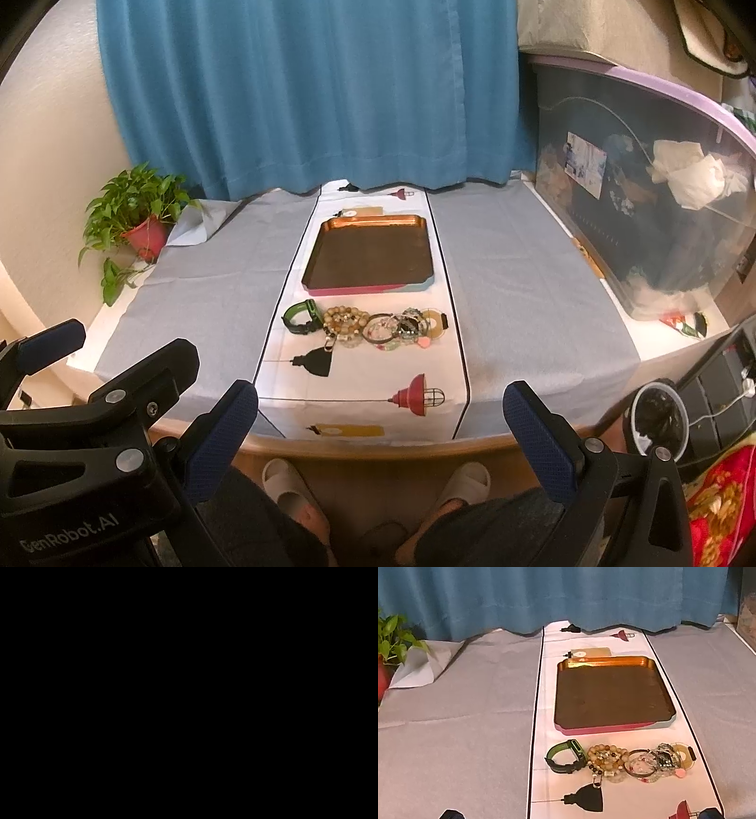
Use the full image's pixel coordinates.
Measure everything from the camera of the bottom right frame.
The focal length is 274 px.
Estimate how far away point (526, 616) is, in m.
0.774
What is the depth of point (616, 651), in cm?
74.7
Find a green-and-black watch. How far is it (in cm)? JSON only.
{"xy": [566, 756], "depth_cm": 50.4}
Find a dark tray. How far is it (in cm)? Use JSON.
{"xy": [613, 696], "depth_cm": 61.4}
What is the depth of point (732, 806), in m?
0.403
